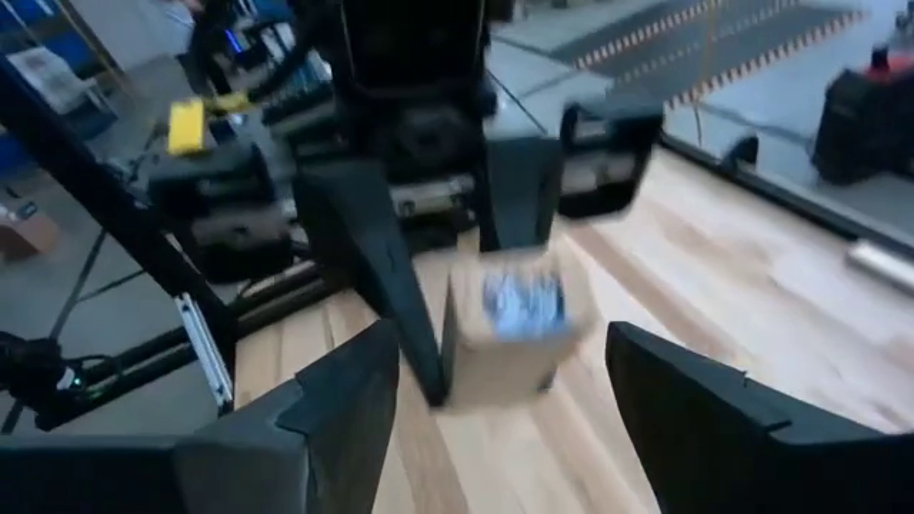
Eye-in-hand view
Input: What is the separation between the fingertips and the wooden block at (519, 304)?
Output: 2.0cm
